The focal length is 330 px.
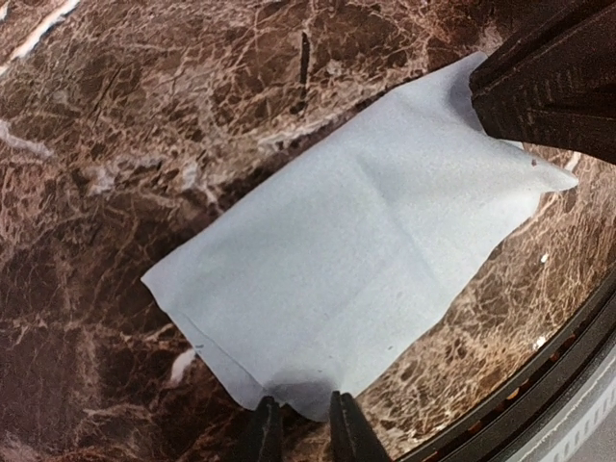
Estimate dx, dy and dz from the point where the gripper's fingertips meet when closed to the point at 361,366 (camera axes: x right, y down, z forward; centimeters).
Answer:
(1.7, -1.2, 0.4)

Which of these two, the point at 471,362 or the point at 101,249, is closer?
the point at 101,249

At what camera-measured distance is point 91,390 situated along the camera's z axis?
83 mm

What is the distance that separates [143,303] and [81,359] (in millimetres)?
31

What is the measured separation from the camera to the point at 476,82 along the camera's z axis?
0.084m

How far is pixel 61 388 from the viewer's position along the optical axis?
8.1 cm

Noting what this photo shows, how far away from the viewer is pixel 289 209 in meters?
0.083

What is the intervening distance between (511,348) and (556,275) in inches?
1.52

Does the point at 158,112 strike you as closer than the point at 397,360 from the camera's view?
Yes

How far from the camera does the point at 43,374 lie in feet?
0.260

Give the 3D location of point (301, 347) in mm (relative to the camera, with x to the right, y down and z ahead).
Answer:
(1, 34, 92)

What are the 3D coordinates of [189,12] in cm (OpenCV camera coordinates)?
(-3.3, -6.5, 7.9)

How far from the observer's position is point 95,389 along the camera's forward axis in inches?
3.28

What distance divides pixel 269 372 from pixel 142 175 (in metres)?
0.066

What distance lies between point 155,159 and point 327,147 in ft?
0.151

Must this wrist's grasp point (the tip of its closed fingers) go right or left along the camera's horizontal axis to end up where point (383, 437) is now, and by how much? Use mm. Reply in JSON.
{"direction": "right", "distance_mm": 29}

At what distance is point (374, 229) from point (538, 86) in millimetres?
61

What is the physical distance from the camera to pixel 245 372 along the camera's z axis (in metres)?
0.090

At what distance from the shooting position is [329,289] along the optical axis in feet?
0.299

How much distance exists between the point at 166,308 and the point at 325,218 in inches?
1.96

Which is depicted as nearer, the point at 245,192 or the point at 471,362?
the point at 245,192

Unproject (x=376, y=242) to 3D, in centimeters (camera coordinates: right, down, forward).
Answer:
(2.2, 0.3, 9.2)

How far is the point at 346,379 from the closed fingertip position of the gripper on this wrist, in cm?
1.5

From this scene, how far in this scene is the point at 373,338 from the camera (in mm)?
96

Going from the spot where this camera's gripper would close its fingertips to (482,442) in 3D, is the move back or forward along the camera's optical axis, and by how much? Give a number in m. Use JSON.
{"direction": "forward", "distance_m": 0.023}
